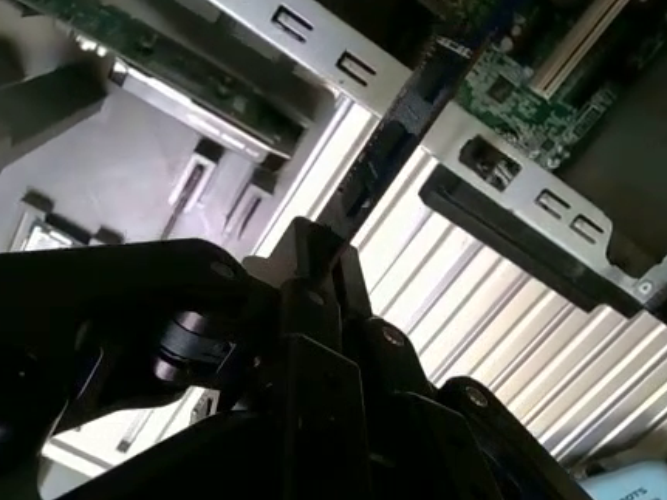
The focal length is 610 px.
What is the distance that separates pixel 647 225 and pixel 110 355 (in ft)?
0.814

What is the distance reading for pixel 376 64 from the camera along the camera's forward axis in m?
0.179

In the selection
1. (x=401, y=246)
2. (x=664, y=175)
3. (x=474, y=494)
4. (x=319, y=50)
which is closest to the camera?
(x=474, y=494)

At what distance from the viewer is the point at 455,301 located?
0.405 m

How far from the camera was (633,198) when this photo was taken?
0.950 feet

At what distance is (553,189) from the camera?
0.641ft

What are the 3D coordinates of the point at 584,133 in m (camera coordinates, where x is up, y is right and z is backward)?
(0.064, 0.138, -0.349)

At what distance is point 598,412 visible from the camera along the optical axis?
0.445 metres

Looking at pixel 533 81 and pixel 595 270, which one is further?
pixel 533 81

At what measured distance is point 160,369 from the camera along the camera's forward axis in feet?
0.332

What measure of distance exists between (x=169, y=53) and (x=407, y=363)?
0.236 m

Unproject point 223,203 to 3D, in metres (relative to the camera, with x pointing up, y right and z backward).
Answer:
(0.028, -0.066, -0.367)

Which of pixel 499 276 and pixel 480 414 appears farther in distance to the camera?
pixel 499 276

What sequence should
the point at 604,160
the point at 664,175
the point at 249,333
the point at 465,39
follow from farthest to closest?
1. the point at 604,160
2. the point at 664,175
3. the point at 465,39
4. the point at 249,333

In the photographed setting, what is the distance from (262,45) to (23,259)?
0.901 ft

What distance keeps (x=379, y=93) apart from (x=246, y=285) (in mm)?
93

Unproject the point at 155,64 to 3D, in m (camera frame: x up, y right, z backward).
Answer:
(0.084, -0.081, -0.276)

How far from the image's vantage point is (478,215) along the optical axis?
0.750ft

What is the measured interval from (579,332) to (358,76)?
0.992ft

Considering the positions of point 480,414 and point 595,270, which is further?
point 595,270

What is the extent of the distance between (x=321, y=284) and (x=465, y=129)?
0.276ft

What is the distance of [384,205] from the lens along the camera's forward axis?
37.7 cm

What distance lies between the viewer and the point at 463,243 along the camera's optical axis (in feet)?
1.275
